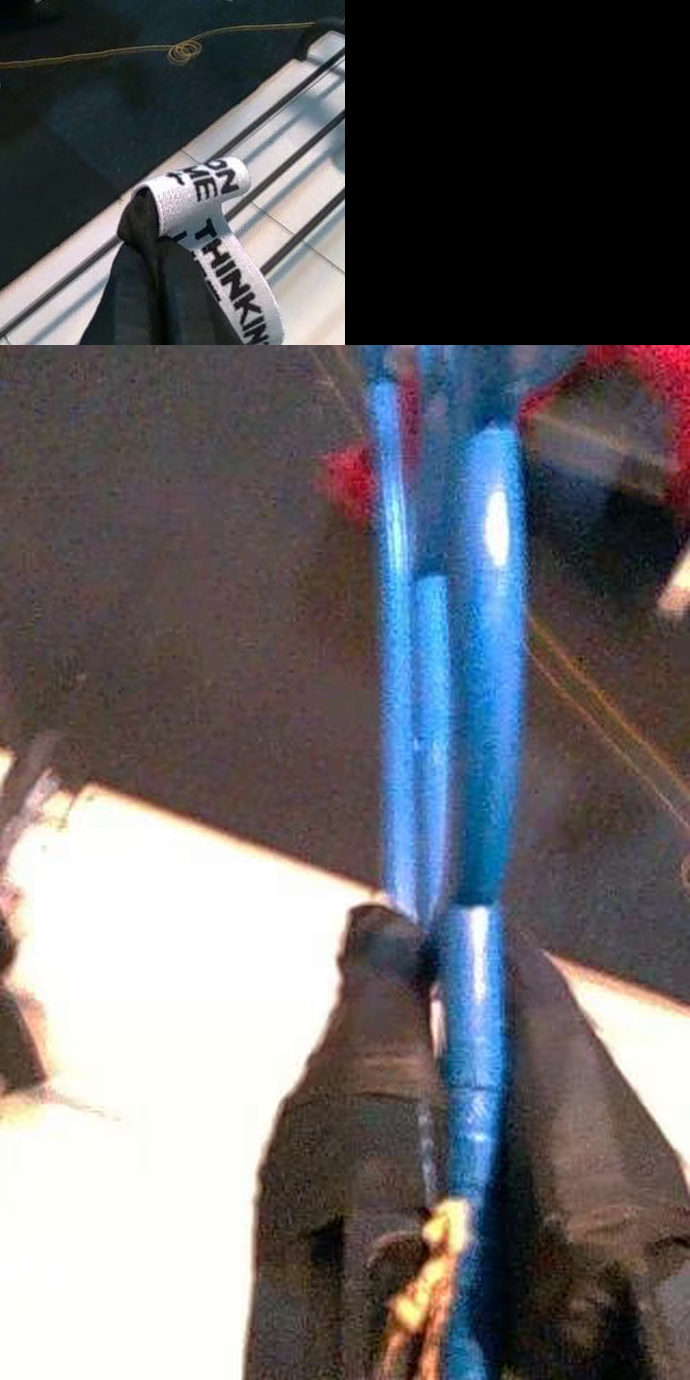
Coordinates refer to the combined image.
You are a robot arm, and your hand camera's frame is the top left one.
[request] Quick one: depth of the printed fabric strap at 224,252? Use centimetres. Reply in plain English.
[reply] The printed fabric strap at 224,252 appears at a camera distance of 12 centimetres.
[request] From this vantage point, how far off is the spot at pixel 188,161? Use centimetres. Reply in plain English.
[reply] From the viewpoint of this photo, the spot at pixel 188,161 is 96 centimetres away.
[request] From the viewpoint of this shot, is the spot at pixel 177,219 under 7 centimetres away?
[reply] nope
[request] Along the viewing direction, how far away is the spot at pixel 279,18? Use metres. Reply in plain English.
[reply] The spot at pixel 279,18 sits 1.20 metres from the camera.
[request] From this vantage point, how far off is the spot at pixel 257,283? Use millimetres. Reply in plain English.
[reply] From where the picture was taken, the spot at pixel 257,283 is about 124 millimetres away.
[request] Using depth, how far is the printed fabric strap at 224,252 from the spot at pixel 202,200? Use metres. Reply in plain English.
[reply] Straight-line distance, the printed fabric strap at 224,252 to the spot at pixel 202,200: 0.02 metres.
